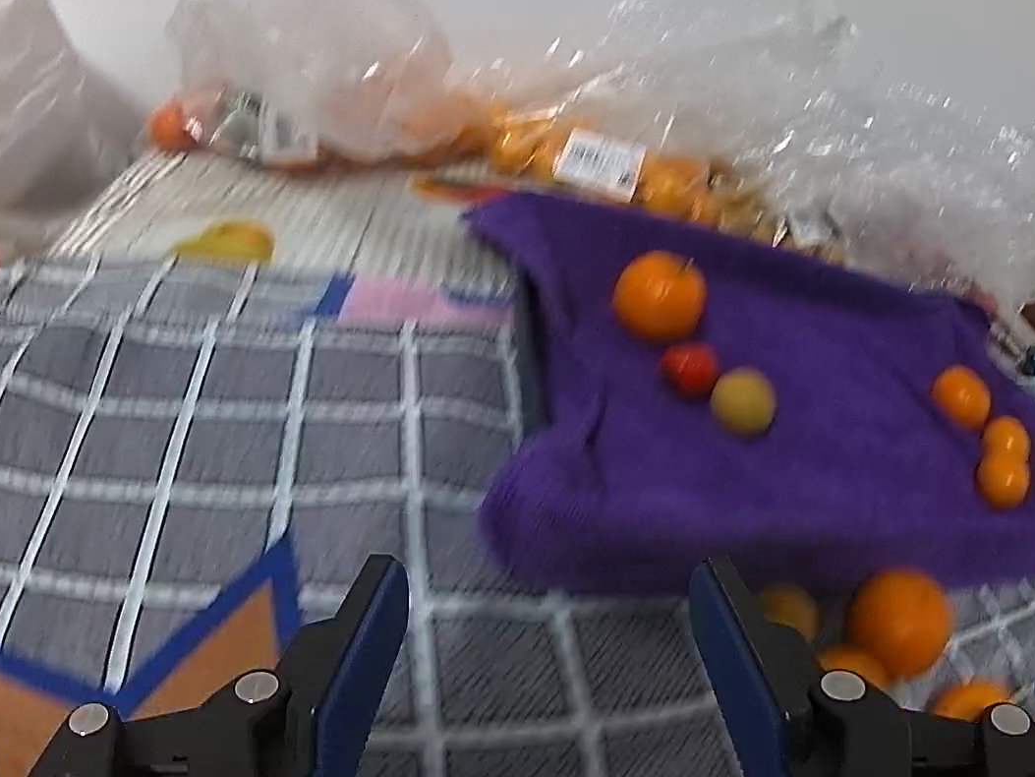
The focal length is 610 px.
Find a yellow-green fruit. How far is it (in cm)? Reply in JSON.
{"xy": [742, 398], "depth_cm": 23.7}
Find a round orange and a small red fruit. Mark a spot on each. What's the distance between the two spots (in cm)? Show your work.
Round orange: pixel (660, 292), depth: about 26.1 cm
Small red fruit: pixel (687, 367), depth: about 24.4 cm
Difference across the image: about 3.5 cm
Depth difference = 26.1 - 24.4 = 1.7 cm
Distance = sqrt(difference across the image^2 + depth difference^2) = sqrt(3.5^2 + 1.7^2) = 3.9 cm
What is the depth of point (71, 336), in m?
0.188
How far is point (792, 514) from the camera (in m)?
0.177
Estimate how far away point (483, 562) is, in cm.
17.6
